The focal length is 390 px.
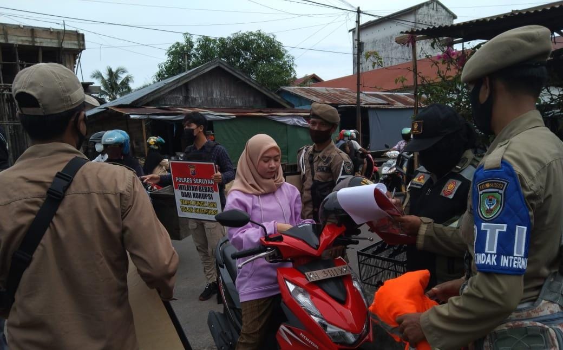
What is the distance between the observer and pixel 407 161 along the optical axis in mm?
6762

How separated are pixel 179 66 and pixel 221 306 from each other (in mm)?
25571

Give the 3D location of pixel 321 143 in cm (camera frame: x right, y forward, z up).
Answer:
(36, 352, 28)

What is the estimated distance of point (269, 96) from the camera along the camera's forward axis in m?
18.0

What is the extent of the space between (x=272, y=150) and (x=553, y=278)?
5.61ft

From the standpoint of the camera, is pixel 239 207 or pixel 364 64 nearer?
pixel 239 207

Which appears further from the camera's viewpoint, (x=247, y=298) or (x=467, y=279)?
(x=247, y=298)

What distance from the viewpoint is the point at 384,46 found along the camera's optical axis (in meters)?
33.7

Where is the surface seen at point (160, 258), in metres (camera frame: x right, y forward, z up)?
(-0.47, 1.52, -0.32)

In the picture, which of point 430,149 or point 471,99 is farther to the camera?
point 430,149

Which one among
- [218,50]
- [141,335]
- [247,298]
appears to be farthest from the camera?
[218,50]

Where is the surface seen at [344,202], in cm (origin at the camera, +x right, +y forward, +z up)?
(28, 174, -12)

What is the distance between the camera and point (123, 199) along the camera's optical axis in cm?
149

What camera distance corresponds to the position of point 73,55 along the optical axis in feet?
51.5

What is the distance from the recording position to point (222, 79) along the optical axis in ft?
56.1

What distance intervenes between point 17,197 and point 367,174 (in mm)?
8266

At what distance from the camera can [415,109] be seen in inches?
246

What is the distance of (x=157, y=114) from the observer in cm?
1280

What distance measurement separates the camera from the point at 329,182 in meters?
3.37

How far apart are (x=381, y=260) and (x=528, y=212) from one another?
1355mm

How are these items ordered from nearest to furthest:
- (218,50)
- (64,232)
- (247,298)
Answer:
(64,232), (247,298), (218,50)

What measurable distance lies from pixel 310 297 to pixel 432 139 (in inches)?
40.9

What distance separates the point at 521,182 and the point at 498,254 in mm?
220
